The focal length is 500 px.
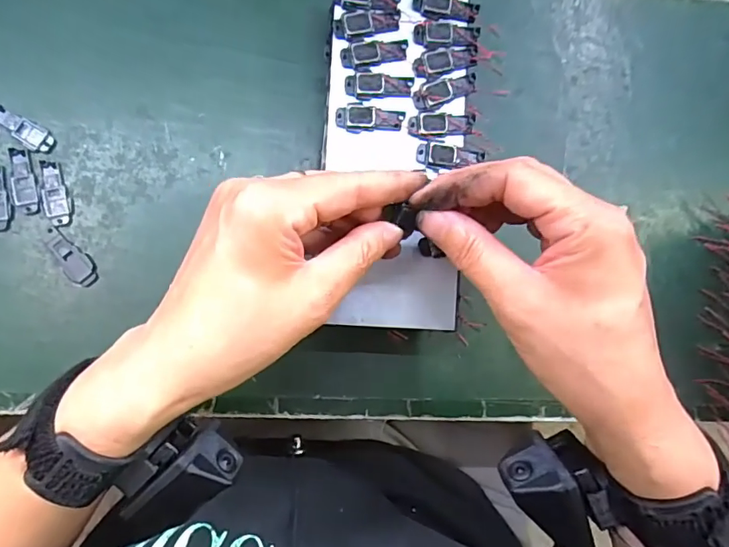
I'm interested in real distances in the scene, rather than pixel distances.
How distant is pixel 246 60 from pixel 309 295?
0.626 feet

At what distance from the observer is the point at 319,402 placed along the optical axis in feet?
1.04

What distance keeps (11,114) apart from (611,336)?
0.34m

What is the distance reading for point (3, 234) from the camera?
0.941 ft

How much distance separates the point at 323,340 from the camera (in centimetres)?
31.7

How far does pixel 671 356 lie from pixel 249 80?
13.42 inches

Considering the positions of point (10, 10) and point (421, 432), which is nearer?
point (10, 10)

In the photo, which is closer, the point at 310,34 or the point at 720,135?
the point at 310,34

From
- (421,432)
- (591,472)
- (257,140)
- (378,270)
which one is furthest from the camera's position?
(421,432)

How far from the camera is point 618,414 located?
0.21 meters

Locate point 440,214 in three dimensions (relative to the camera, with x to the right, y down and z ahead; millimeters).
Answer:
(35, -27, 234)

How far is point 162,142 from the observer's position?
30.8 cm

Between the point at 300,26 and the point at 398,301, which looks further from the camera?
the point at 300,26

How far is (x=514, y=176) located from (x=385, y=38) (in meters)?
0.14

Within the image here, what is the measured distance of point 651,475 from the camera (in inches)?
8.44

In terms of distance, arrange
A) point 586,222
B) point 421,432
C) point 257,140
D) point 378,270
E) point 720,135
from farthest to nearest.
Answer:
point 421,432 → point 720,135 → point 257,140 → point 378,270 → point 586,222

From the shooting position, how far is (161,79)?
311 mm

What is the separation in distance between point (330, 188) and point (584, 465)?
7.05 inches

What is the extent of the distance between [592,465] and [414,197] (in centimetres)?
15.2

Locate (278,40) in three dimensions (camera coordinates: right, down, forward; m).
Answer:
(-0.056, -0.151, 0.323)

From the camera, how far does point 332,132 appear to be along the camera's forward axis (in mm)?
290

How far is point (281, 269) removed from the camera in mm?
199

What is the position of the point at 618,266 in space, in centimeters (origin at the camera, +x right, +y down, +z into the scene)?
(9.8, -0.3, 20.2)
